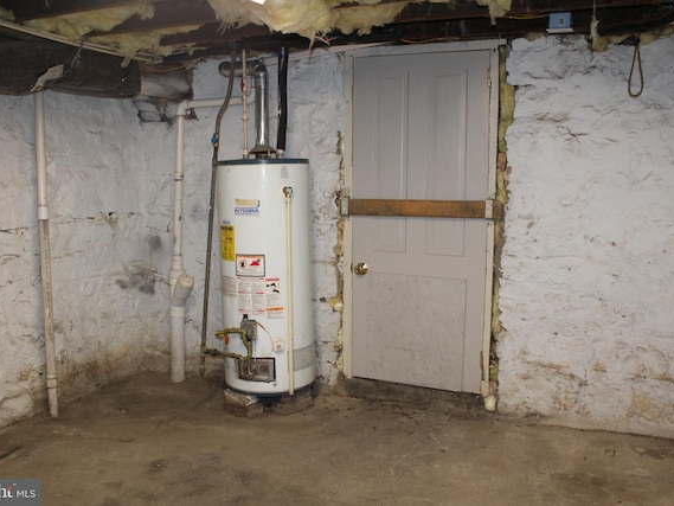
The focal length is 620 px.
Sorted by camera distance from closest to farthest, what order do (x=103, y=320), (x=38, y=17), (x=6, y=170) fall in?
(x=38, y=17), (x=6, y=170), (x=103, y=320)

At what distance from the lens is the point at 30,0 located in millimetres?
2562

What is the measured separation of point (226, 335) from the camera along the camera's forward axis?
3329 millimetres

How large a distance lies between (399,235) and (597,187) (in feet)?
3.31

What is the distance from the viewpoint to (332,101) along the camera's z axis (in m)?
3.41

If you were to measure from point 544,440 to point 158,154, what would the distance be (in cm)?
277

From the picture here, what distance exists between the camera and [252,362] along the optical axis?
3.26m

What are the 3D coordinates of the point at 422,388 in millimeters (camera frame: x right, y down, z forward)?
(469, 743, 3390)

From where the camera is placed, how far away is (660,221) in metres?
2.88

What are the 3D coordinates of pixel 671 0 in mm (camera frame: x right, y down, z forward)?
(1367, -1033, 2520)

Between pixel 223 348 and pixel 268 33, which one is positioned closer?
pixel 268 33

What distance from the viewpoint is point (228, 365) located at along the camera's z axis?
3.37 metres

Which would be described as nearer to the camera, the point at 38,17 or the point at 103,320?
the point at 38,17

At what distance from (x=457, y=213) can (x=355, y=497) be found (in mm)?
1466

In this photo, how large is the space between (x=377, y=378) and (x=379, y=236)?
81cm

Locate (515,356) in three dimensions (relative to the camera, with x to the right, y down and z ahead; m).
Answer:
(0.93, 0.53, 3.19)

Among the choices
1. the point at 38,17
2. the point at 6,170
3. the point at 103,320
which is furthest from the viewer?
the point at 103,320

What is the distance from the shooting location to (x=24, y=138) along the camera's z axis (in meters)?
3.17

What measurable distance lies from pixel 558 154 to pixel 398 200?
826mm

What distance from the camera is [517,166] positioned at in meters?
3.08

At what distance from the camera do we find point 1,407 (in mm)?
3105

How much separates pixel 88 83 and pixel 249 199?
3.18ft

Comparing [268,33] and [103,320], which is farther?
[103,320]
